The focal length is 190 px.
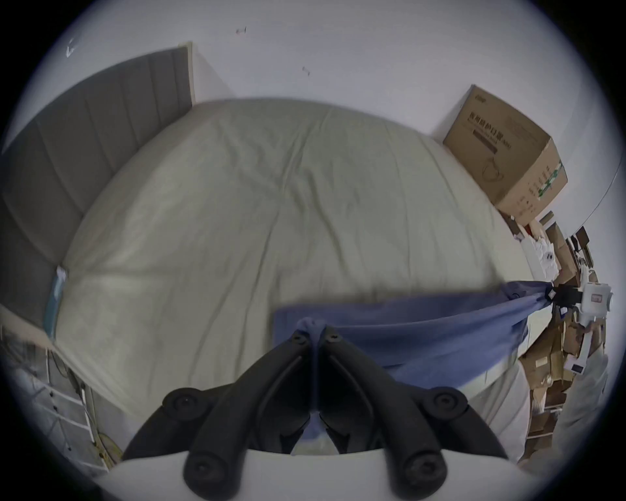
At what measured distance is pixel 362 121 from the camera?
66.5 centimetres

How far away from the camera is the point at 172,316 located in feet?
0.612

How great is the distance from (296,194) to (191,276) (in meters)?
0.227

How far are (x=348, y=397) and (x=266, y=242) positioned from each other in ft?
0.780

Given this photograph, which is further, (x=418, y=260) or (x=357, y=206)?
(x=357, y=206)

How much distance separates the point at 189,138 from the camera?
414 mm

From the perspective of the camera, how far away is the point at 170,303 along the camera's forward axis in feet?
0.639

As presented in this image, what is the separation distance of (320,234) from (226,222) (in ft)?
0.507

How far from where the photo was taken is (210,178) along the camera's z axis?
0.328 m

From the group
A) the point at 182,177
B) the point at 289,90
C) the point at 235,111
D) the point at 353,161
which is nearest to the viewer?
the point at 182,177

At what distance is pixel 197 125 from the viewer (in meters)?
0.470

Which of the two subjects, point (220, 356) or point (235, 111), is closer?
point (220, 356)

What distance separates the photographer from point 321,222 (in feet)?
1.013

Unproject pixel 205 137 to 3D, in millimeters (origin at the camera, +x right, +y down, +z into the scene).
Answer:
(-321, -340, 423)

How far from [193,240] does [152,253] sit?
7.8 cm

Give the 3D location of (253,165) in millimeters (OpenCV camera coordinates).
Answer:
(-130, -189, 366)

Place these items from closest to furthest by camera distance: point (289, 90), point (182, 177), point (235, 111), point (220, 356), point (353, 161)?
point (220, 356)
point (182, 177)
point (353, 161)
point (235, 111)
point (289, 90)

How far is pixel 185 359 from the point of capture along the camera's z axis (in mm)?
164

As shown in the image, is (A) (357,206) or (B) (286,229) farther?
(A) (357,206)

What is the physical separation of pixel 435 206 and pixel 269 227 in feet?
1.367

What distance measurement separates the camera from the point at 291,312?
0.222 m

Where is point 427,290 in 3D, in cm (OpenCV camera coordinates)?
(19.5, 6.7, 27.5)

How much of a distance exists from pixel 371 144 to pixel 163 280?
64.9 centimetres
